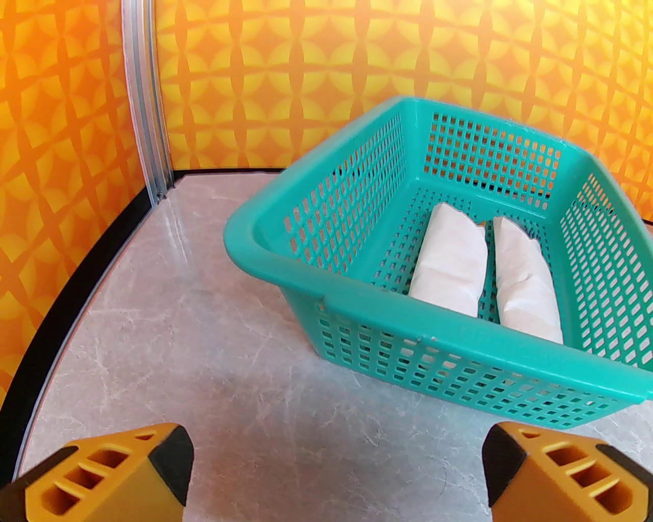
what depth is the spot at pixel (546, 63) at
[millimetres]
308 millimetres

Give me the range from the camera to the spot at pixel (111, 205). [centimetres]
35.3 centimetres

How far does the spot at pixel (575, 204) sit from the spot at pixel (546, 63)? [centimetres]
20.2 centimetres

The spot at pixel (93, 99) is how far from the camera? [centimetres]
27.0 centimetres

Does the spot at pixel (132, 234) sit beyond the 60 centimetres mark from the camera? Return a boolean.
false

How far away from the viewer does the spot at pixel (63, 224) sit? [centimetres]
26.6 centimetres

